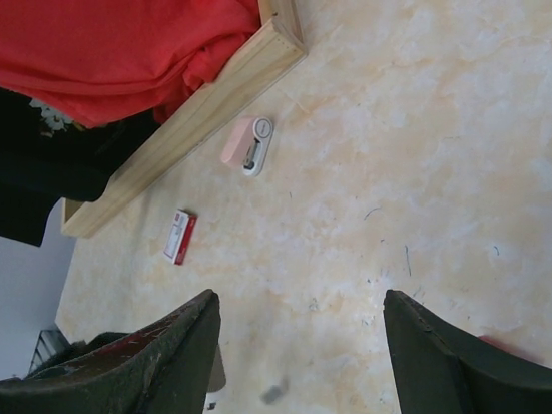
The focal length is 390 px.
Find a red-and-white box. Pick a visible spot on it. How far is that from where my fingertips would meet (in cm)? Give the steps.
Where the fingertips would meet: at (304, 297), depth ≈ 14.9 cm
Red-and-white box: at (184, 223), depth ≈ 50.8 cm
Ahead = object depth − fingertip depth = 50.8 − 14.9 = 35.9 cm
Right of the fingertips ≈ -16.4 cm
Down from the fingertips ≈ -4.7 cm
Distance = √(ahead² + right² + down²) = √(35.9² + (-16.4)² + (-4.7)²) = 39.7 cm
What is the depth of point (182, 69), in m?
0.431
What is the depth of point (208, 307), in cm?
12.8
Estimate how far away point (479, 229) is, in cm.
27.5
